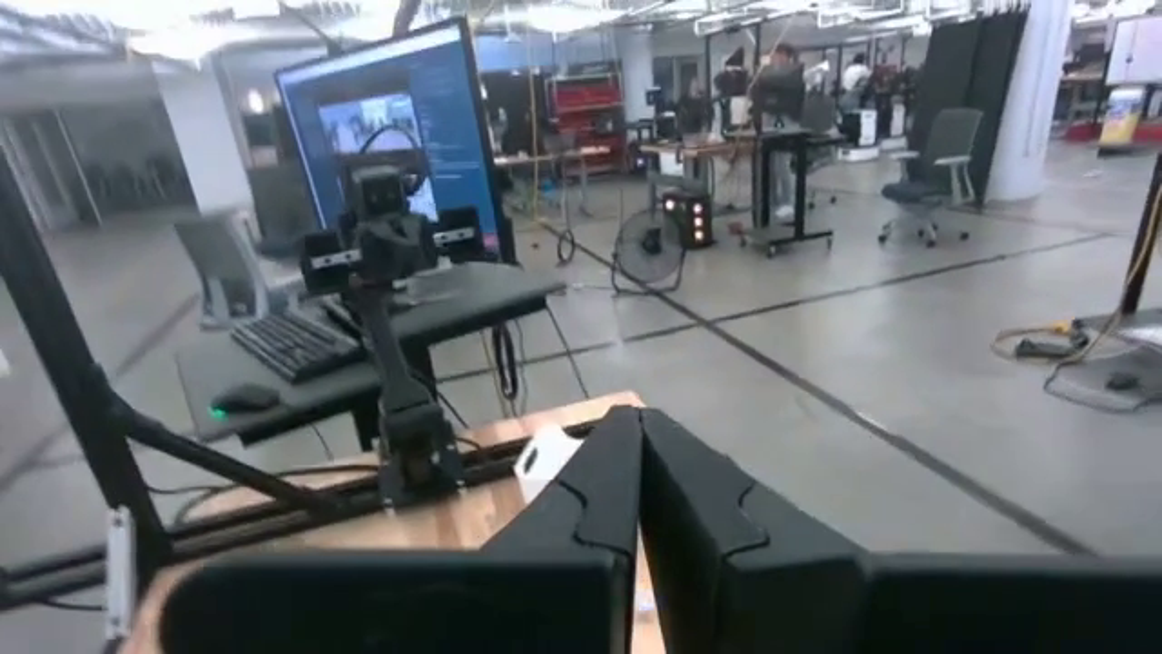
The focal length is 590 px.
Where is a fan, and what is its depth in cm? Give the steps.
Location: (647, 247)
Edges: (614, 253), (685, 253)
Span in the image = 685 - 614 = 71 px
Physical span: about 56.0 cm
Distance = focal length * physical span / span in the image = 590 * 56.0 / 71 = 465.4 cm
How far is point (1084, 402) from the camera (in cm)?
257.5
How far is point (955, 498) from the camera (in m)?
2.082
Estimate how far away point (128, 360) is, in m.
3.723
